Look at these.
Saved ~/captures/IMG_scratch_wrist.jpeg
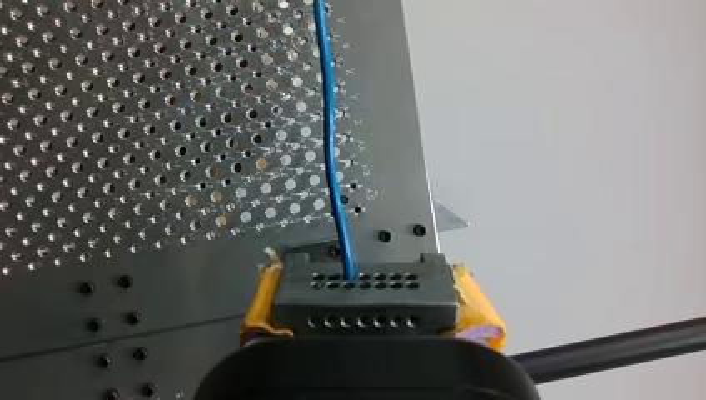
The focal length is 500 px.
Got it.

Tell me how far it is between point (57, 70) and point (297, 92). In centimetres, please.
18.3 cm

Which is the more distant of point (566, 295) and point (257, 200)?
point (566, 295)

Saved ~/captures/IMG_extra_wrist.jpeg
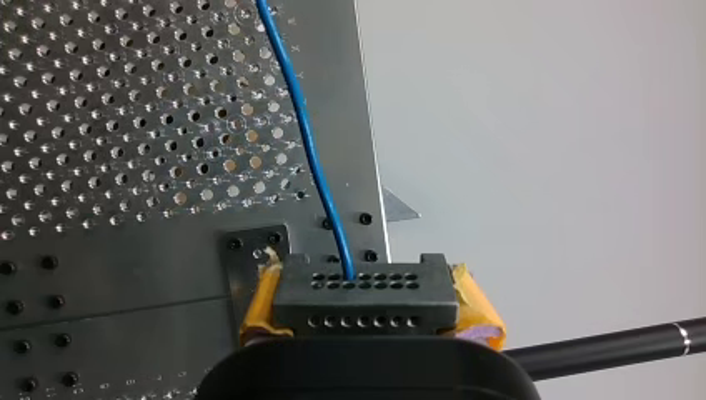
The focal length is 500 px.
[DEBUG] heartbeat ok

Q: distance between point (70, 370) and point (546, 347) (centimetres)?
39.4 cm

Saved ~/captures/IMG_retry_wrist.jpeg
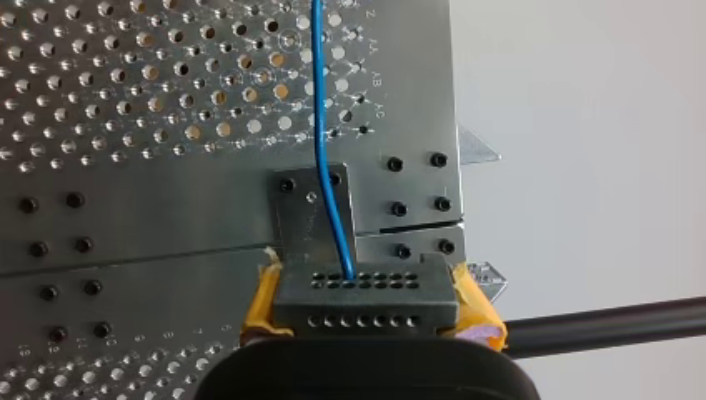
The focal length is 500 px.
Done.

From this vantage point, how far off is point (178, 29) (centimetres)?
31.4 cm

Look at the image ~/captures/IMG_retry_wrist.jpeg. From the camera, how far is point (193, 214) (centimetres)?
33.5 cm

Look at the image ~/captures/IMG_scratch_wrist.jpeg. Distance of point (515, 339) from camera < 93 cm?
yes

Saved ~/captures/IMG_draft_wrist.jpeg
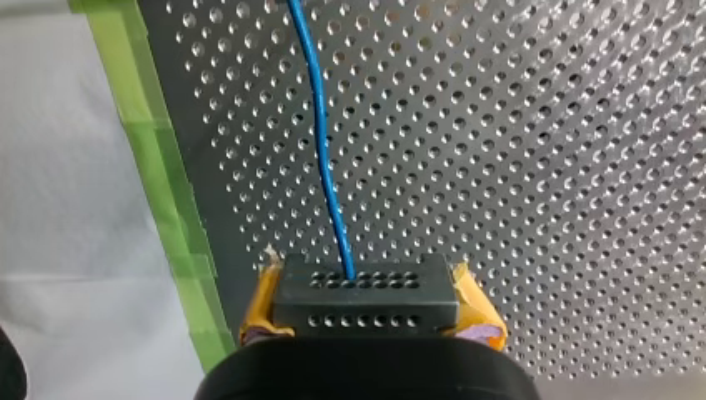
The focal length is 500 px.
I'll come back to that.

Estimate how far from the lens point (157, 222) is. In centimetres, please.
44.4 cm

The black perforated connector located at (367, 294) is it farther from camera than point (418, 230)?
no

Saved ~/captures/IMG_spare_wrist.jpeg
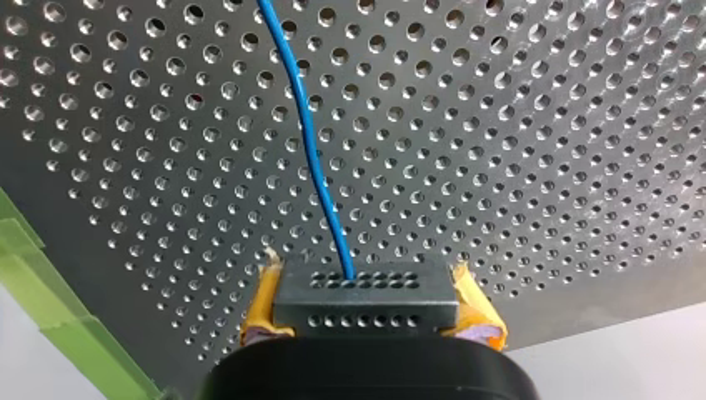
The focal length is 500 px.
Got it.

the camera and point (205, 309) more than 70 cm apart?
no

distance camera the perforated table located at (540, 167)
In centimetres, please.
30.9 cm

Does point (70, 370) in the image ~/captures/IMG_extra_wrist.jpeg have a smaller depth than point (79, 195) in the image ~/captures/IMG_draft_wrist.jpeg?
yes

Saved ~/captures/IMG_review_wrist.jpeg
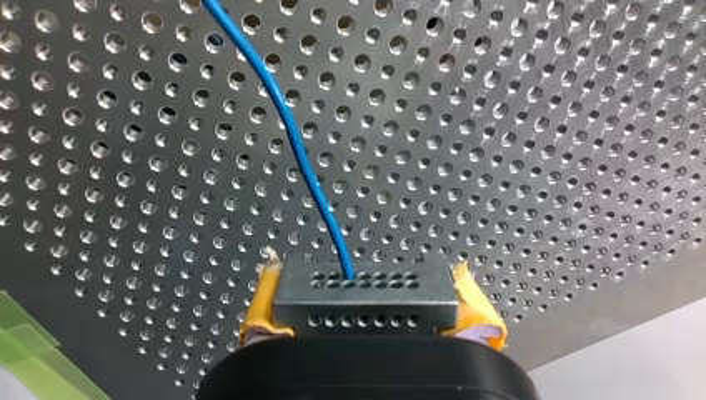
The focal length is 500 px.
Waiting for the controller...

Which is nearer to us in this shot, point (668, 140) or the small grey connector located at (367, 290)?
the small grey connector located at (367, 290)

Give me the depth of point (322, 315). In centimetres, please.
11.1 cm

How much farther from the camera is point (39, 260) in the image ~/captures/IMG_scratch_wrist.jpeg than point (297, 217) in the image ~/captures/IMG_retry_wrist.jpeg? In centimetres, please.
6.3 cm

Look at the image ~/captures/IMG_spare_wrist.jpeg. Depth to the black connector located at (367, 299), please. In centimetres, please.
11.1 cm

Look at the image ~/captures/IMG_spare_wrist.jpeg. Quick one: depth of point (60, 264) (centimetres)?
32.3 cm

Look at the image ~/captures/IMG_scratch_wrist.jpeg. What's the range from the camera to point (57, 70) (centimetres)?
38.6 cm

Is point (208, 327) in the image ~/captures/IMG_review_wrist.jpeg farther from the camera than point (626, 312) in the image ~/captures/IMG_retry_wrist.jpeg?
no

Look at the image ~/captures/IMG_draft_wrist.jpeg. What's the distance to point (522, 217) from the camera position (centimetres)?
40.9 cm

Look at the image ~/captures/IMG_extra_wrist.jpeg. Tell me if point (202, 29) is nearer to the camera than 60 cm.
yes

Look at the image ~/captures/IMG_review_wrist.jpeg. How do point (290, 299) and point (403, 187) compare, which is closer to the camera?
point (290, 299)

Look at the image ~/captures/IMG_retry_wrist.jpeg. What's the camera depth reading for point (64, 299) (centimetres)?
34.2 cm

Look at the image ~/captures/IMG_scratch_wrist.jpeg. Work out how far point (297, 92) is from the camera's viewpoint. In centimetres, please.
40.0 cm

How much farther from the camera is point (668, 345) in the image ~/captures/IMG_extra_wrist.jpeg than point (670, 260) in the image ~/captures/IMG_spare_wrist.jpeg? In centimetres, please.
7.6 cm

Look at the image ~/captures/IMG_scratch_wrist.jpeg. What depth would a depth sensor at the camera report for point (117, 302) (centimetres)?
40.3 cm

